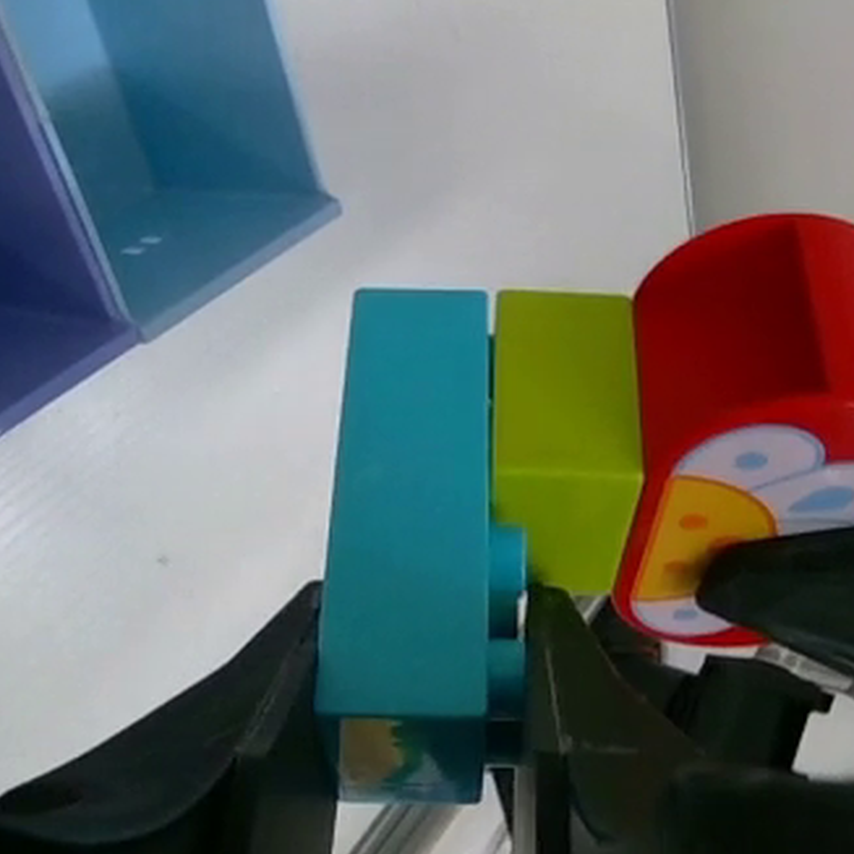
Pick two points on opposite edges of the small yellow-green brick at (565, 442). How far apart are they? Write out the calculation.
True size ≈ 1.8 cm
Edges: (495, 441), (641, 444)
Size in the image = √((641 - 495)² + (444 - 441)²) = 146 px
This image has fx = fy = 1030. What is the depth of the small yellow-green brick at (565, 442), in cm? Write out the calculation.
Depth = focal length · true size / size in the image = 1030 · 1.8 / 146 = 12.7 cm
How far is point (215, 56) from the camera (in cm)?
26.8
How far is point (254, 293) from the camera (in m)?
0.359
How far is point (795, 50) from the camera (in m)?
0.600
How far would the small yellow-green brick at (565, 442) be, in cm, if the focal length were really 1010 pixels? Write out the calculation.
Depth = focal length · true size / size in the image = 1010 · 1.8 / 146 = 12.5 cm
